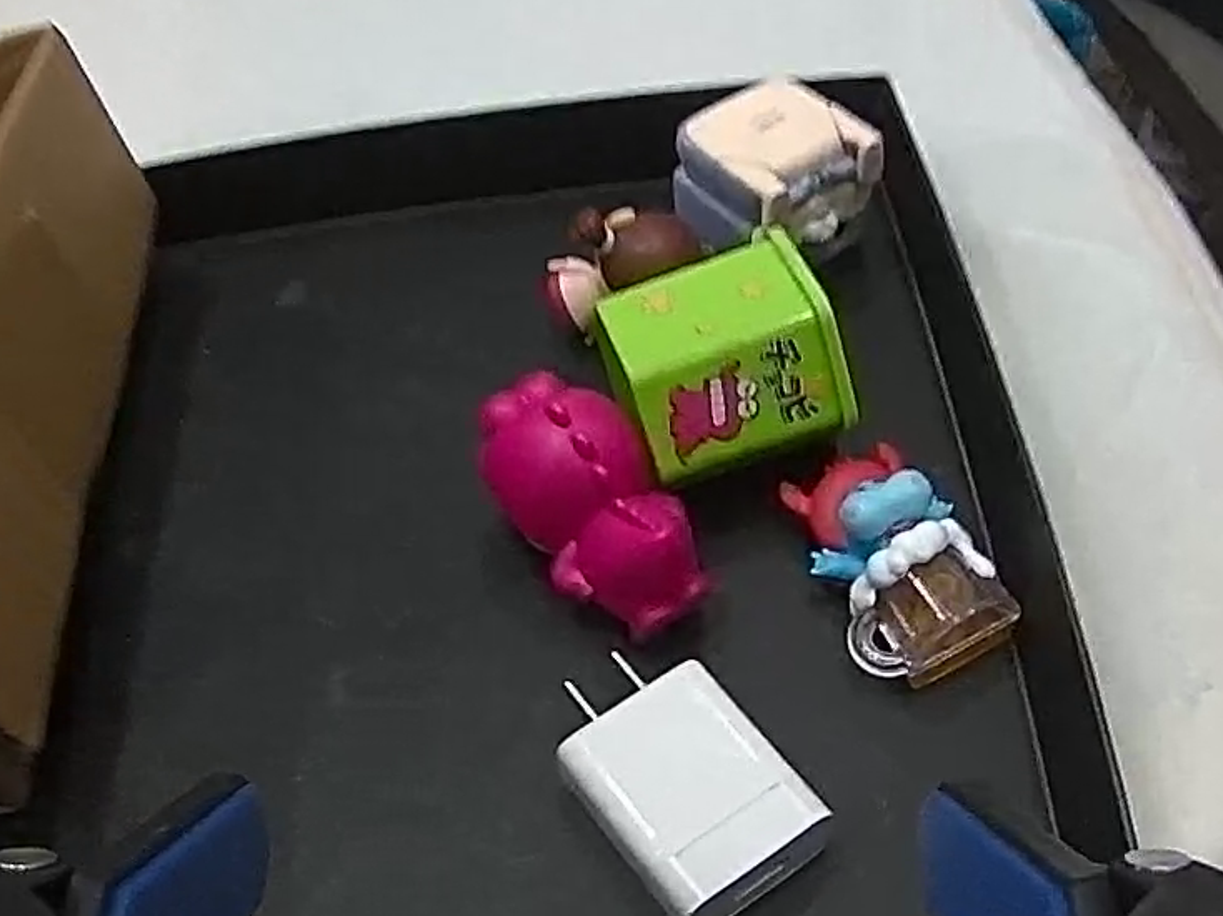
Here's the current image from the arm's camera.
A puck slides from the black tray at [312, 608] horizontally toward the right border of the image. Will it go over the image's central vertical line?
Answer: yes
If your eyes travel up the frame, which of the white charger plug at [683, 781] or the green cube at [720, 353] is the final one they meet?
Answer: the green cube
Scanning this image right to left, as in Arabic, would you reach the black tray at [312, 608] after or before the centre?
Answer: after
